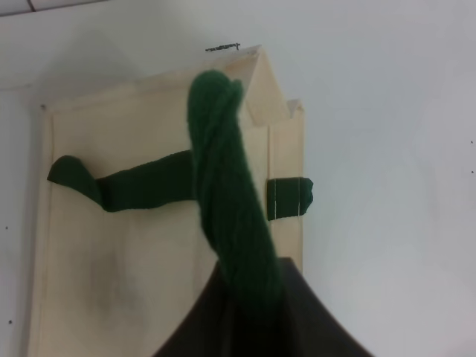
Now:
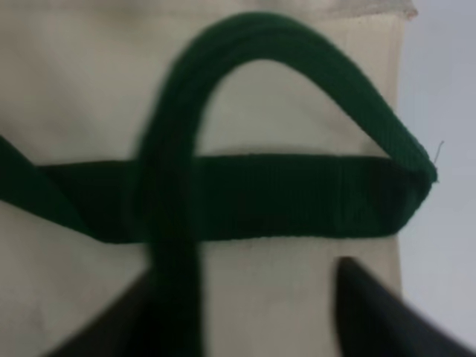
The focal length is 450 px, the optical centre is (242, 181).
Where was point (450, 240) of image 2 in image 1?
[339, 229]
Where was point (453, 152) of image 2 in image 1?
[336, 183]
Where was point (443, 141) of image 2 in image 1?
[330, 178]
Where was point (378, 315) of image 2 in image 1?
on the gripper
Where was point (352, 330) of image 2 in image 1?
on the gripper
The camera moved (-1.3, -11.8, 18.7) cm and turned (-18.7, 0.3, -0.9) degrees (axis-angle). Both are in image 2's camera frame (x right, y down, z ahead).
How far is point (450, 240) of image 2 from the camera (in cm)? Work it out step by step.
Same point in image 1: (339, 229)
Lens distortion: small
Without the rotation = (339, 229) rotated by (18.7, -0.3, 0.9) degrees = (339, 82)
Shift in y = 82 - 240 = -158 px
Pixels from centre = 82 - 181 = -99 px
Depth = (focal length × move down - pixels from centre × move ahead) / shift = (450 × (-11.8) - (-99) × 18.7) / (-158) = (-5310 - (-1851.3)) / (-158) = -3458.7 / (-158) = 21.9 cm
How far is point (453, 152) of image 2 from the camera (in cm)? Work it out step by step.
Same point in image 1: (336, 183)
Lens distortion: small
Without the rotation = (336, 183) rotated by (18.7, -0.3, 0.9) degrees = (340, 33)
Shift in y = 33 - 152 = -119 px
Pixels from centre = 33 - 181 = -148 px
Depth = (focal length × move down - pixels from centre × move ahead) / shift = (450 × (-11.8) - (-148) × 18.7) / (-119) = (-5310 - (-2767.6)) / (-119) = -2542.4 / (-119) = 21.4 cm
